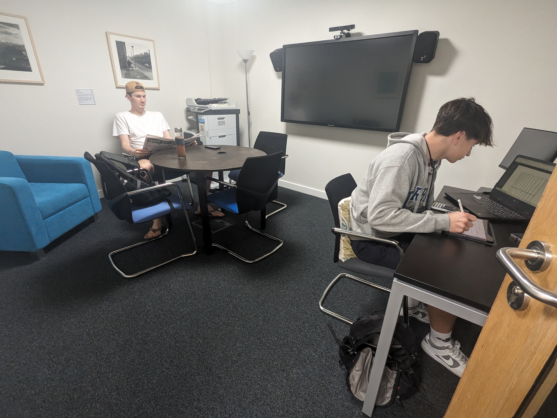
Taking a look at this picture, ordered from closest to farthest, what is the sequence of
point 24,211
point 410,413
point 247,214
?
point 410,413 → point 24,211 → point 247,214

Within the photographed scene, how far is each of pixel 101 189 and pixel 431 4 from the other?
158 inches

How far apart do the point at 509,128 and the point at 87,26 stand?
4232mm

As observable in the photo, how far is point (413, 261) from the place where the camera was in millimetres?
919

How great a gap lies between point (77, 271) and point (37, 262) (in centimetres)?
41

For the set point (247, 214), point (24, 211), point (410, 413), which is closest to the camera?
point (410, 413)

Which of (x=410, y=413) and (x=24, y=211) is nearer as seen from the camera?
(x=410, y=413)

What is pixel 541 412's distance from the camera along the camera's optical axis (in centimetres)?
44

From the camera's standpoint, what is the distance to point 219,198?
218 centimetres

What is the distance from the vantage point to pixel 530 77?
2.03 meters

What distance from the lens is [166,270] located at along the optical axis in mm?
2033

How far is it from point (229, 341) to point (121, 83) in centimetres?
324

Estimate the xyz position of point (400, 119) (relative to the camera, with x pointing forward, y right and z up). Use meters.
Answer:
(2.60, 1.22, 0.90)

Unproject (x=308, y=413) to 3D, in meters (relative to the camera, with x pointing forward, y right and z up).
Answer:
(1.16, 0.13, -0.91)

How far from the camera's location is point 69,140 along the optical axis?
2.91m

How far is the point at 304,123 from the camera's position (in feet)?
10.8

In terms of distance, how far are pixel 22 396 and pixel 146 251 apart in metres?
1.17

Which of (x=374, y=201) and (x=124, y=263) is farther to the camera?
(x=124, y=263)

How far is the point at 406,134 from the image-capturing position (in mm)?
1441

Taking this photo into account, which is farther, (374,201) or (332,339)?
(332,339)

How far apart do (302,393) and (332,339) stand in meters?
0.35

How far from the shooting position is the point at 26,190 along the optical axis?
1907 mm

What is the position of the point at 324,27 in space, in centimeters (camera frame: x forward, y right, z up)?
(288, 50, 201)
